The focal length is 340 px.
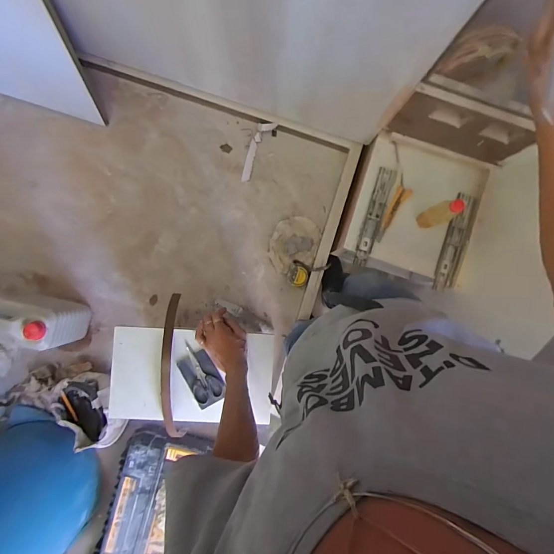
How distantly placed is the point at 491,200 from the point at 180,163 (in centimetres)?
91.7

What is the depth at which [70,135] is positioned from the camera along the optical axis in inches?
41.46

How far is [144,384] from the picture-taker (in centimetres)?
75.1

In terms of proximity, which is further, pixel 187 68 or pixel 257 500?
pixel 187 68

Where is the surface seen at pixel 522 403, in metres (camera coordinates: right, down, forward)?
(0.160, 0.082, 0.220)

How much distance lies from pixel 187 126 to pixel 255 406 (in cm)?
85.8

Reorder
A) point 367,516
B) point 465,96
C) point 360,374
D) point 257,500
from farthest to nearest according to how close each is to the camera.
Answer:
point 465,96
point 360,374
point 257,500
point 367,516

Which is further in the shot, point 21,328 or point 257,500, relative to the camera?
point 21,328

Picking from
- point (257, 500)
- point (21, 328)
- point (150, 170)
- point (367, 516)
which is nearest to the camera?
point (367, 516)

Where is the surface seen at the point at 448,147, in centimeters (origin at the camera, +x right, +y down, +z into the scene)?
(45.4, -34.3, 90.0)

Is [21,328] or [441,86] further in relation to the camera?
[21,328]

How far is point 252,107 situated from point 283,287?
21.83 inches

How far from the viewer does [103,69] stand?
1.056 meters

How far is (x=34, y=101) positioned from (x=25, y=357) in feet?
2.680

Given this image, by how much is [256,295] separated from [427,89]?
0.705 m

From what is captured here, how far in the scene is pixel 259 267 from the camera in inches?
42.83

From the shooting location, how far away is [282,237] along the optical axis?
1.081 metres

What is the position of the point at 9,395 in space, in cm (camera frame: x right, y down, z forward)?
(-84.2, 37.3, 106.6)

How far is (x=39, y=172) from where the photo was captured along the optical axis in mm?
1171

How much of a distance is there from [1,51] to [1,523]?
1.283 metres

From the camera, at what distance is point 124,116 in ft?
3.505

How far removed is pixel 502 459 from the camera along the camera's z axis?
0.191 metres

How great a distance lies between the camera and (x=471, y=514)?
171mm
